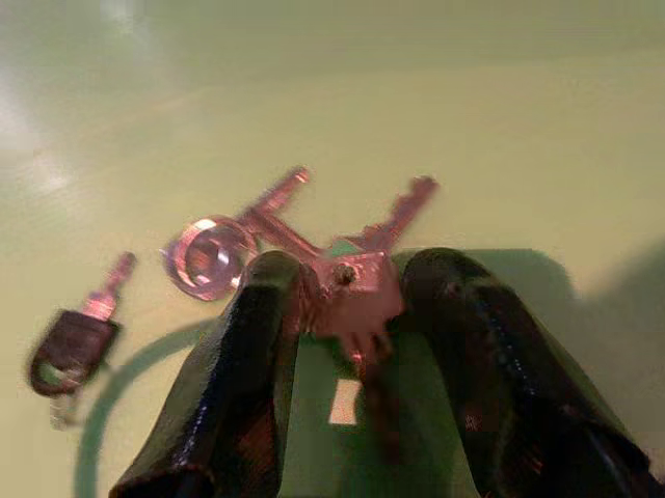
The 3D distance between the surface at (329, 243) and the surface at (310, 225) comes to 0.8 centimeters.
From the lens, the surface at (535, 229) is about 10.7 centimeters away.
The surface at (329, 243) lies at roughly 11.3 centimeters from the camera.
